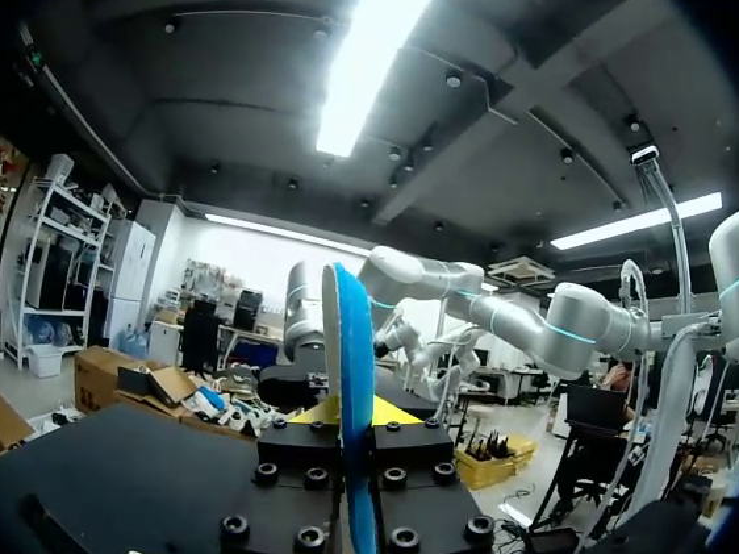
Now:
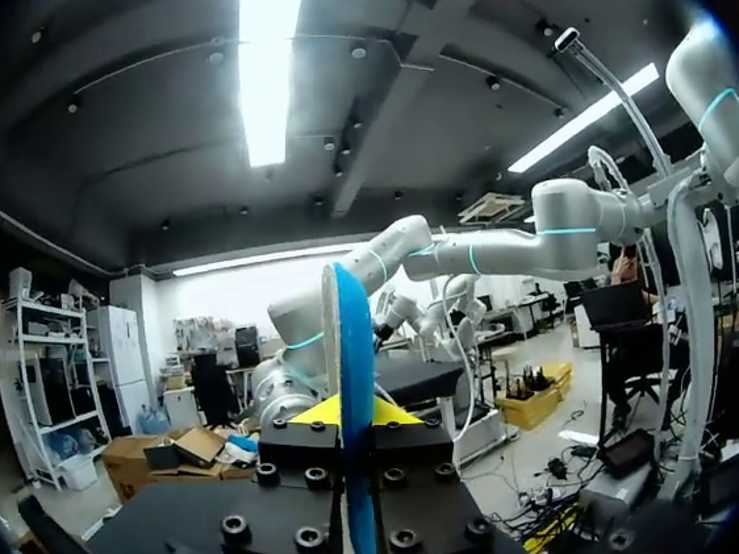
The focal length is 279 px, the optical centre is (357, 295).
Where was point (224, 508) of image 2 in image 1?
[183, 452]
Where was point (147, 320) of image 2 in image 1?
[164, 249]
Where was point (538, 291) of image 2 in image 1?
[534, 365]
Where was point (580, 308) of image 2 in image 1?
[565, 397]
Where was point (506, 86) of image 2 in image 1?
[578, 163]
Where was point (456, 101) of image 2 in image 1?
[527, 161]
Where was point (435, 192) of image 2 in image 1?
[475, 236]
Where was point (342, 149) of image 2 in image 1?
[405, 164]
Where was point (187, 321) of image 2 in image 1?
[200, 265]
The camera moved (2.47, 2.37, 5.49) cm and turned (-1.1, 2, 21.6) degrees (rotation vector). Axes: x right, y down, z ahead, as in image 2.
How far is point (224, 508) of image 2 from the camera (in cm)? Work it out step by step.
In image 1: (183, 452)
Lens distortion: too large to triangulate
Estimated depth ~ 38.6 cm
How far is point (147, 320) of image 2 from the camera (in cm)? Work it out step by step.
In image 1: (164, 249)
Lens distortion: too large to triangulate
Estimated depth ~ 364.1 cm
